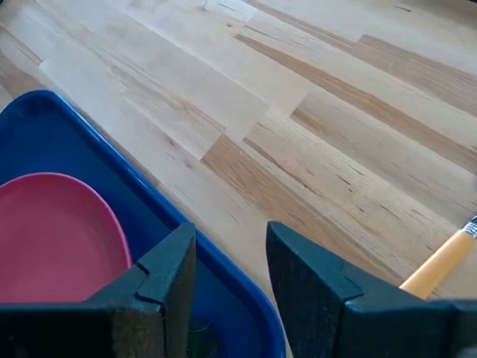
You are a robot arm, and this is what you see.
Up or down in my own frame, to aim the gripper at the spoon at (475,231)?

down

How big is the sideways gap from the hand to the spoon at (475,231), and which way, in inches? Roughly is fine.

right: 8

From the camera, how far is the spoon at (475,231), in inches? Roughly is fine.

10

